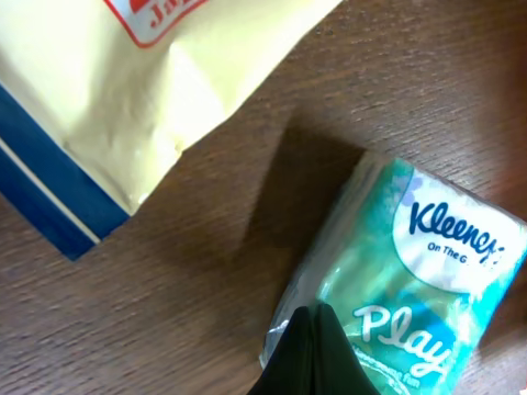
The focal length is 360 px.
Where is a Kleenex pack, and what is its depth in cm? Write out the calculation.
Location: (414, 259)
Opposite edges: (312, 248), (478, 340)
Span in the image = sqrt((478 - 312)^2 + (340 - 248)^2) = 190 px
Physical span: about 5.2 cm
Distance from the camera = focal length * physical span / span in the image = 360 * 5.2 / 190 = 9.9 cm
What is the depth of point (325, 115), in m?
0.102
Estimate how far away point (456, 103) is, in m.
0.116
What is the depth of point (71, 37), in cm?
6.2
